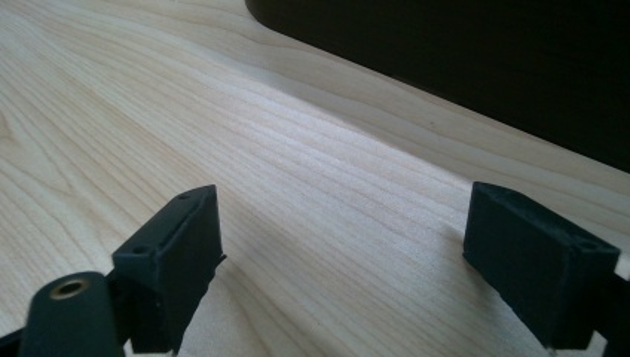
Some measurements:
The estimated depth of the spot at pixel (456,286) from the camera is 9.7 cm.
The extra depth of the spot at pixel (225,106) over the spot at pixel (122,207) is 2.2 cm.
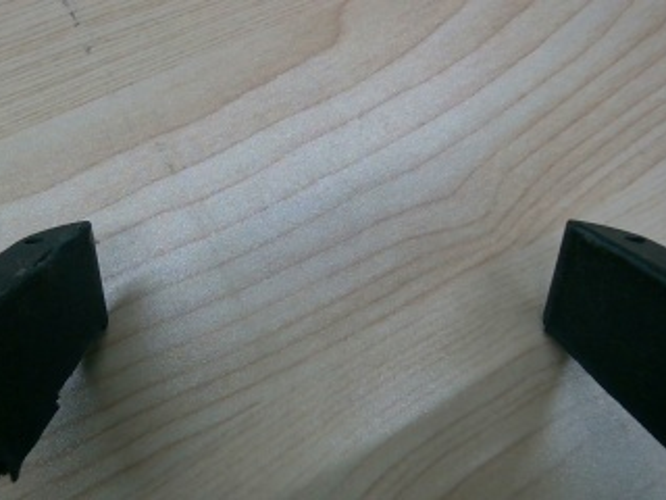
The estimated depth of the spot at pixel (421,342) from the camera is 10.3 cm.
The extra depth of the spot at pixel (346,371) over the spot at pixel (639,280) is 2.7 cm.
